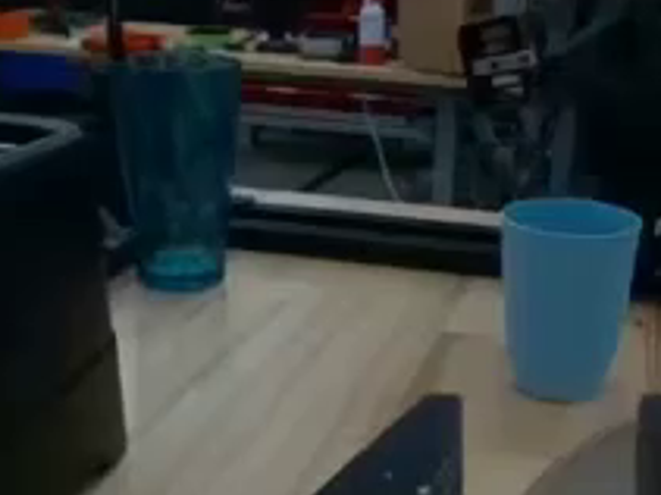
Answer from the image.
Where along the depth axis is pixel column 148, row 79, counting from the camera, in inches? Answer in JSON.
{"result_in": 27.2}

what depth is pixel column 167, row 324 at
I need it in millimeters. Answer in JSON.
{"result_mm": 673}

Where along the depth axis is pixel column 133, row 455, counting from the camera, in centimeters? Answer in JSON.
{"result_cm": 50.9}

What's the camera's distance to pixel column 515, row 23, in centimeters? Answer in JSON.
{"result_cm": 61.8}

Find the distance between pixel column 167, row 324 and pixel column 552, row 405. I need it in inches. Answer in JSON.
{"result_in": 10.2}

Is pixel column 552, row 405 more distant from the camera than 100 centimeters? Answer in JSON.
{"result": false}

